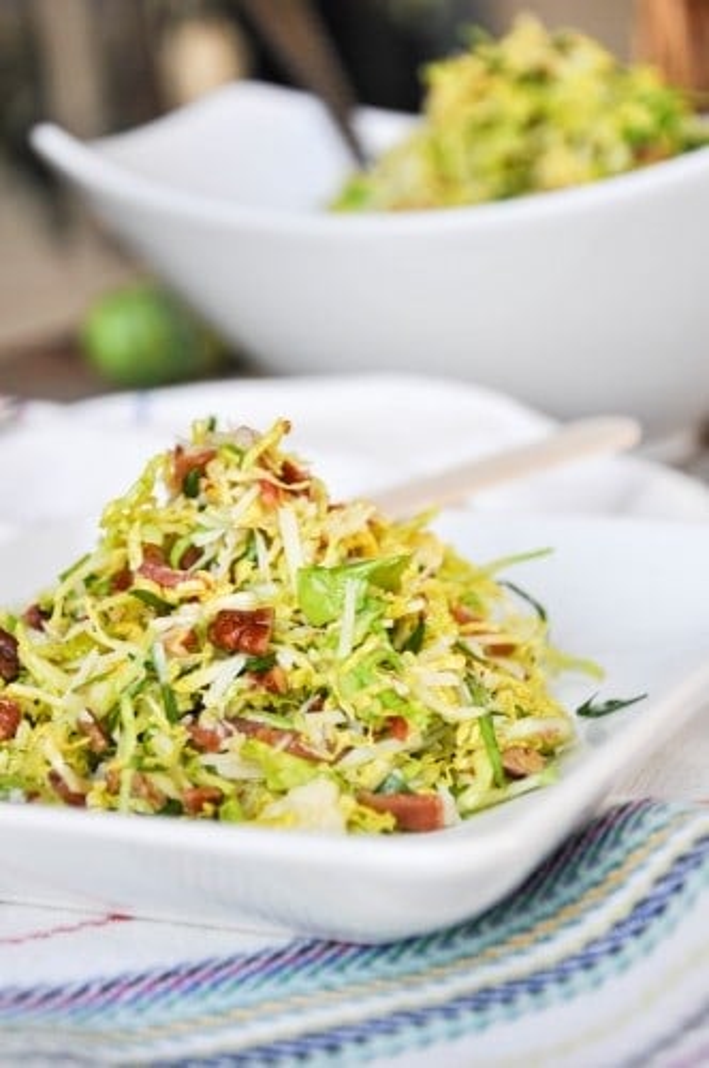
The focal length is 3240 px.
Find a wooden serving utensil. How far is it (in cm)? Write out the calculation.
Position in the image: (511, 464)
Edge pixels: (376, 505), (639, 426)
Size in pixels = √((639 - 376)² + (505 - 426)²) = 275 px
Actual size ≈ 7.3 cm
Distance from the camera = focal length × actual size / size in pixels = 3240 × 7.3 / 275 = 86.0 cm
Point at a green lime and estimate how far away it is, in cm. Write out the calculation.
Position in the image: (148, 338)
Edge pixels: (84, 325), (225, 353)
Size in pixels = √((225 - 84)² + (353 - 325)²) = 144 px
Actual size ≈ 5.1 cm
Distance from the camera = focal length × actual size / size in pixels = 3240 × 5.1 / 144 = 114.8 cm
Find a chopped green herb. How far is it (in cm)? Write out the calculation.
Position in the image: (605, 705)
Edge pixels: (577, 712), (646, 695)
Size in pixels = √((646 - 577)² + (712 - 695)²) = 71 px
Actual size ≈ 1.6 cm
Distance from the camera = focal length × actual size / size in pixels = 3240 × 1.6 / 71 = 73.0 cm
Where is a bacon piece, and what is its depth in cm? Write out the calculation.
Position in the image: (276, 737)
Edge pixels: (229, 720), (327, 759)
Size in pixels = √((327 - 229)² + (759 - 720)²) = 105 px
Actual size ≈ 2.2 cm
Distance from the camera = focal length × actual size / size in pixels = 3240 × 2.2 / 105 = 67.9 cm
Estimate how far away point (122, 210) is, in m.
1.09
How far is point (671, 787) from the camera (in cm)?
71.5
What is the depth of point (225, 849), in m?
0.61
